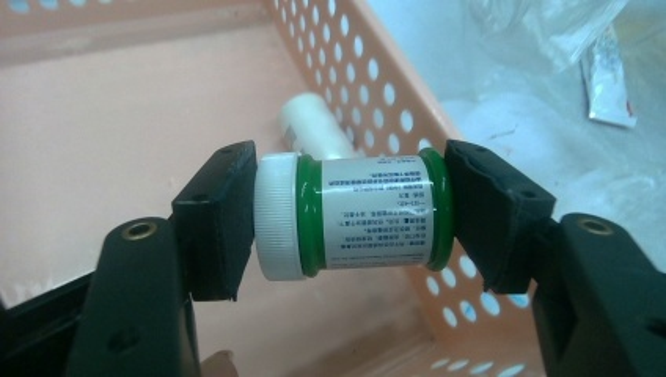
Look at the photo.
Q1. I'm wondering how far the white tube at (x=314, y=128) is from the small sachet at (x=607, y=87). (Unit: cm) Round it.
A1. 24

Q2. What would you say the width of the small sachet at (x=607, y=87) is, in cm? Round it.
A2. 3

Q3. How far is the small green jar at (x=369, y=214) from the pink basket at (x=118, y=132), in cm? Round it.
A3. 17

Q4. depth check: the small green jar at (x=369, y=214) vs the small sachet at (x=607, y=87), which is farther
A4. small sachet

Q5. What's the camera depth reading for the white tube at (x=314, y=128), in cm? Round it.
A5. 18

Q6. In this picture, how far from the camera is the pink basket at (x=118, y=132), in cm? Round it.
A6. 19

